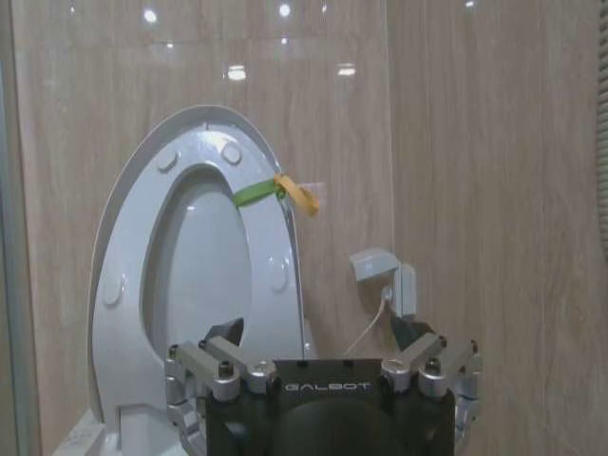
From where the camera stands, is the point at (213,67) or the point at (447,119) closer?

the point at (447,119)

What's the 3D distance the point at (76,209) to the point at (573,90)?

110.4 cm

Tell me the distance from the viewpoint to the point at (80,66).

86.1 cm

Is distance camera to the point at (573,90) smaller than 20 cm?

no

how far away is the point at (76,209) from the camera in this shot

87.7 cm

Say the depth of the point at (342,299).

89.9 cm

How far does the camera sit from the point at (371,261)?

79.8 cm

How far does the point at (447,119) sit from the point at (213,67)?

65.1 cm

